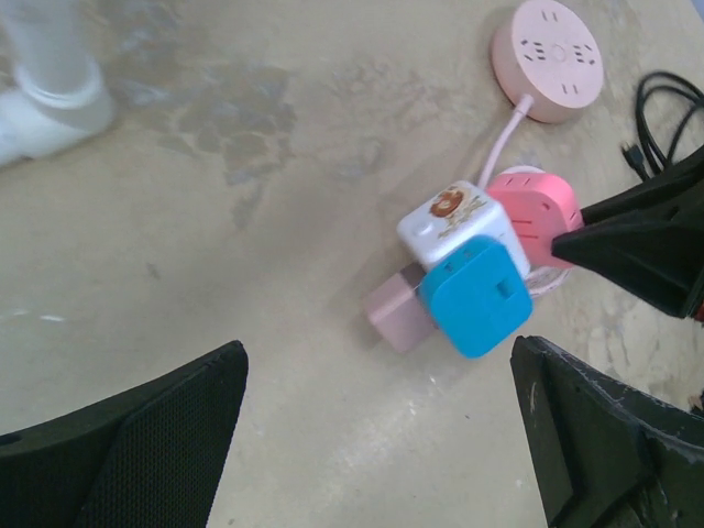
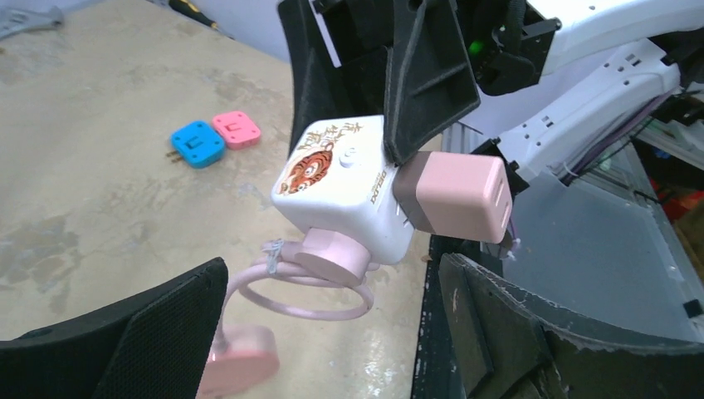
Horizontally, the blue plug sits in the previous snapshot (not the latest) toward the right.
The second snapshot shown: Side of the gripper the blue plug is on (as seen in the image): left
